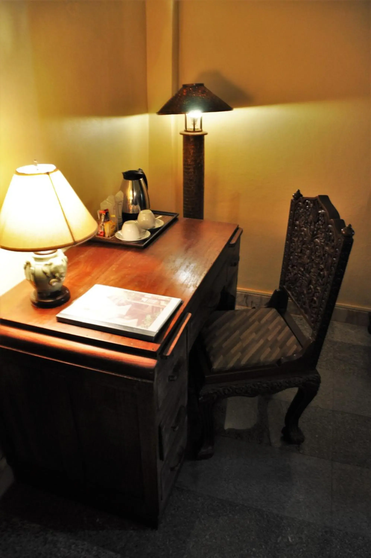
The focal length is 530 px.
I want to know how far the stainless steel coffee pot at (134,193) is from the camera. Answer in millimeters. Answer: 2447 mm
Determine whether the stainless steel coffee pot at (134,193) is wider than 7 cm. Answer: yes
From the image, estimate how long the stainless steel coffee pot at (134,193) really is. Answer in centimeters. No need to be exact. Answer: 24 cm
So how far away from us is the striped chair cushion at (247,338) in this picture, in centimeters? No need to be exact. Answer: 226 cm
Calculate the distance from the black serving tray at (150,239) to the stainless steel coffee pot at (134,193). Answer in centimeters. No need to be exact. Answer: 26 cm
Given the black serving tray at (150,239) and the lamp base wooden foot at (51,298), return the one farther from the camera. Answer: the black serving tray
